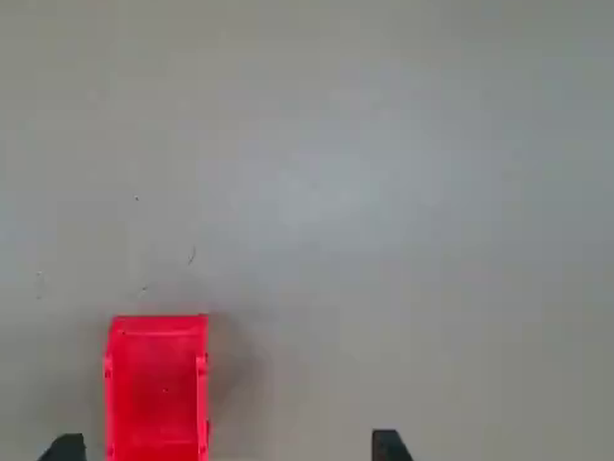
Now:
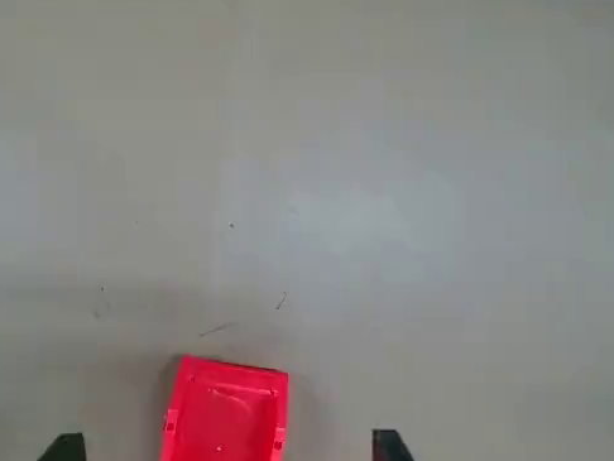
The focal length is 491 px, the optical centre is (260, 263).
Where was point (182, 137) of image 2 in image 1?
[78, 129]
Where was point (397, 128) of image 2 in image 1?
[261, 85]
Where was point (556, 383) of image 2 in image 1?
[443, 279]
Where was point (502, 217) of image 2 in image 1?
[368, 145]
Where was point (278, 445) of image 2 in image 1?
[201, 372]
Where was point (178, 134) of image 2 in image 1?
[74, 128]
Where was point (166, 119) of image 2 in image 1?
[61, 117]
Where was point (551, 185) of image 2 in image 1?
[405, 109]
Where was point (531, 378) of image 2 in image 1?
[420, 279]
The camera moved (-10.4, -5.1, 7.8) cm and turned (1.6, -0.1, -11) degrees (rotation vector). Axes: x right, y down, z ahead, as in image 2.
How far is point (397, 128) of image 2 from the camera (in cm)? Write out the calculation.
In image 1: (261, 85)
Lens distortion: small
Corrected for the turn = (261, 85) rotated by (-1.6, 0.1, 11) degrees = (294, 104)
Shift in x = 294 - 397 = -103 px
Pixels from centre = 294 - 260 = 34 px
Depth = (focal length × move right - pixels from centre × move ahead) / shift = (491 × (-10.4) - 34 × 7.8) / (-103) = (-5106.4 - 265.2) / (-103) = -5371.6 / (-103) = 52.2 cm
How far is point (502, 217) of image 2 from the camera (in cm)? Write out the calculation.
In image 1: (368, 145)
Lens distortion: small
Corrected for the turn = (368, 145) rotated by (-1.6, 0.1, 11) degrees = (387, 182)
Shift in x = 387 - 502 = -115 px
Pixels from centre = 387 - 260 = 127 px
Depth = (focal length × move right - pixels from centre × move ahead) / shift = (491 × (-10.4) - 127 × 7.8) / (-115) = (-5106.4 - 990.6) / (-115) = -6097 / (-115) = 53.0 cm
